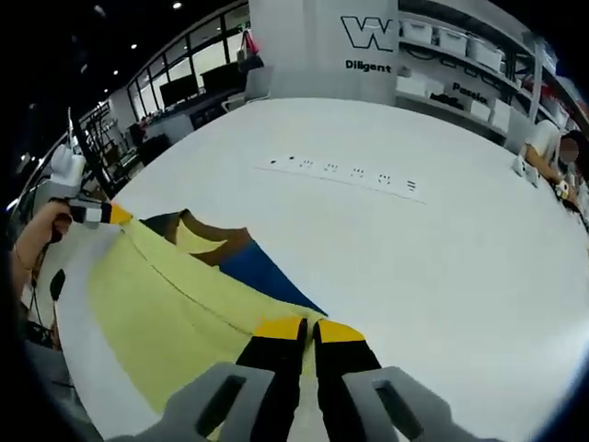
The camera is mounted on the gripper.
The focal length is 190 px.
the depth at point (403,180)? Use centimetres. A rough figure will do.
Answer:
26 centimetres
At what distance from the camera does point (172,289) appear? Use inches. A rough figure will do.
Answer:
6 inches
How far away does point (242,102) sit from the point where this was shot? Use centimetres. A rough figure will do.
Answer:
177 centimetres
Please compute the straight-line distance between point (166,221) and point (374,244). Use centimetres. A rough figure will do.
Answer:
29 centimetres
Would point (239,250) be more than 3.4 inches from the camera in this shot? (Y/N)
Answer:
Y
